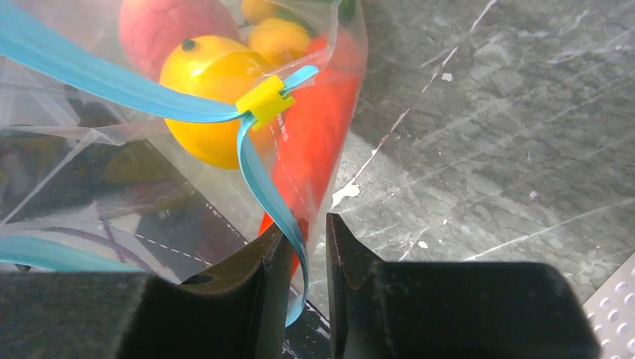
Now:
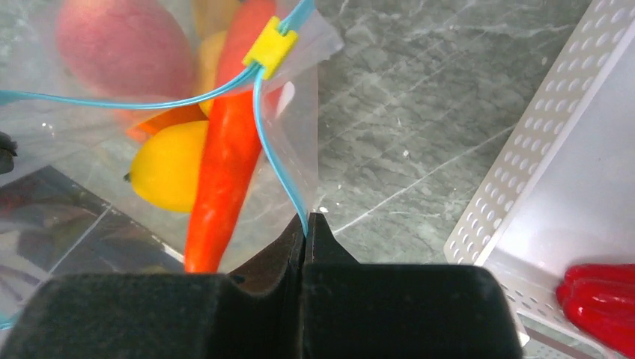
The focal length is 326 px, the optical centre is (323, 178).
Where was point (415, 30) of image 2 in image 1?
[565, 50]
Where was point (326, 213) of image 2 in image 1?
[424, 248]
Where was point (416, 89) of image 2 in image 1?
[558, 120]
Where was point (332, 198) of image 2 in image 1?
[434, 233]
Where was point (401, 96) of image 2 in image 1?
[536, 127]
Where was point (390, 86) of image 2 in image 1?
[523, 114]
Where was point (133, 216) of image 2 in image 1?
[231, 220]
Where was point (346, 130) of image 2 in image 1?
[461, 160]
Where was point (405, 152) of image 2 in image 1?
[533, 194]
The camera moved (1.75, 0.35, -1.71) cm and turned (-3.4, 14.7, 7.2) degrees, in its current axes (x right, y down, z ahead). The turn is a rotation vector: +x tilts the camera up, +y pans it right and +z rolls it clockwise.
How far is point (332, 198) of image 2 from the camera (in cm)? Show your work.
In image 1: (434, 233)
Lens distortion: small
Corrected for the turn = (434, 233) rotated by (3.4, -14.7, -7.2) degrees = (351, 202)
Shift in x = 351 - 332 = 19 px
Pixels from centre = 351 - 323 = 28 px
Depth = (focal length · move right - pixels from centre · move ahead) / shift = (326 · 1.75 - 28 · (-1.71)) / 19 = (570.5 - (-47.88)) / 19 = 618.38 / 19 = 32.5 cm
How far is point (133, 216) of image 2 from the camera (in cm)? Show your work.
In image 1: (231, 220)
Lens distortion: small
Corrected for the turn = (231, 220) rotated by (3.4, -14.7, -7.2) degrees = (138, 222)
Shift in y = 222 - 216 = 6 px, too small to triangulate
Estimated depth ≈ 35.4 cm
